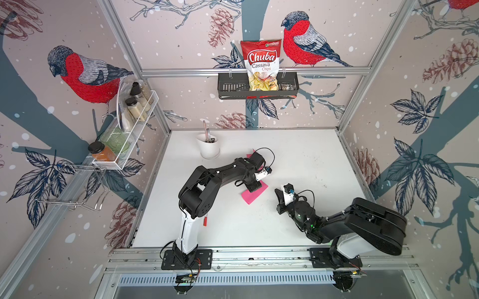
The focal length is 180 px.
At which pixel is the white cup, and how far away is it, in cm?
(208, 150), 101.5 cm
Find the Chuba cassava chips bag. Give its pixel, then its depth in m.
(261, 57), 0.812 m
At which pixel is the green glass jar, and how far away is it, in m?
(114, 137), 0.721 m
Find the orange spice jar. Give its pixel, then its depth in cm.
(99, 152), 60.4 cm
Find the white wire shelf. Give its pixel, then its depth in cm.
(135, 101), 77.4 cm
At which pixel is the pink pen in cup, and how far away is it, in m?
(206, 132), 1.058 m
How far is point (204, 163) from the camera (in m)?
1.079
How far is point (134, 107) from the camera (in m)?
0.769
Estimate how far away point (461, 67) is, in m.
0.571
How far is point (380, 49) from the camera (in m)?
0.862
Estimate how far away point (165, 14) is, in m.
0.771
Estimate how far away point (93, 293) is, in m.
0.686
